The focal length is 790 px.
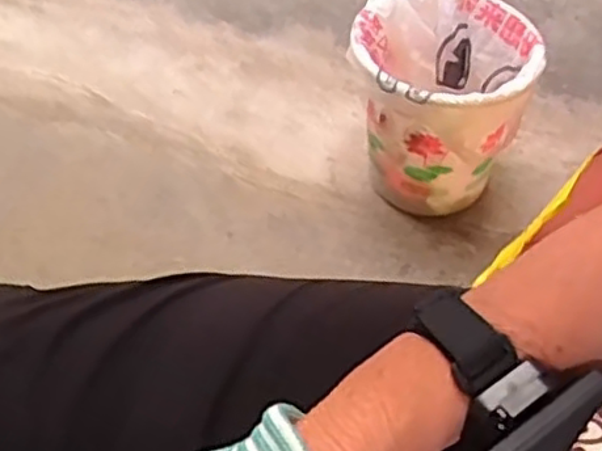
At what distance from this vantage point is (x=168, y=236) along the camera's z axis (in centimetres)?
101.8

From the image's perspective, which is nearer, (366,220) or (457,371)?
(457,371)

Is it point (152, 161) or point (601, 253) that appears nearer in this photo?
point (601, 253)

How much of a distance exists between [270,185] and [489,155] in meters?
0.305

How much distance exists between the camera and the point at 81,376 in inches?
15.49

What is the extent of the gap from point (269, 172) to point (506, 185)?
0.327 m

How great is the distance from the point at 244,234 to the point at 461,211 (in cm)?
28.5

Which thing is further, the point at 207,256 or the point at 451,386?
the point at 207,256

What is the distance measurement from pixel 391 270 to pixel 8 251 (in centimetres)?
49.1

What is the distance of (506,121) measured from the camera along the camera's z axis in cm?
89.7

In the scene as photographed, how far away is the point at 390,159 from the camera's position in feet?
3.207

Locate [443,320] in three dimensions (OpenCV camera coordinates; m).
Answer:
(0.060, 0.039, 0.326)

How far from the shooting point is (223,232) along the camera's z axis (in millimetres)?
1028

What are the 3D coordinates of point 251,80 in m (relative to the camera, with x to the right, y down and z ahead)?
(-0.073, -0.223, 1.219)

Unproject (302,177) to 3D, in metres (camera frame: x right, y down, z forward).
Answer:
(0.004, -0.067, 1.091)

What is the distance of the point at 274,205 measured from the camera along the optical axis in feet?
3.481

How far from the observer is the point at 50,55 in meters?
1.271

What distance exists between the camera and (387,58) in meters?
0.983

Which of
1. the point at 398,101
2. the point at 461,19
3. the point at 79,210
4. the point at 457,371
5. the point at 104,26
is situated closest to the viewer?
the point at 457,371

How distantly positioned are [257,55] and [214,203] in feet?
1.027

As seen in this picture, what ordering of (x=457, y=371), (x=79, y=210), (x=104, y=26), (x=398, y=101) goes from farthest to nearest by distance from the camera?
(x=104, y=26) → (x=79, y=210) → (x=398, y=101) → (x=457, y=371)

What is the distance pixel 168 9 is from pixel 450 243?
64.1 cm

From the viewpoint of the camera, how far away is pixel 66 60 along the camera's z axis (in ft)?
4.138
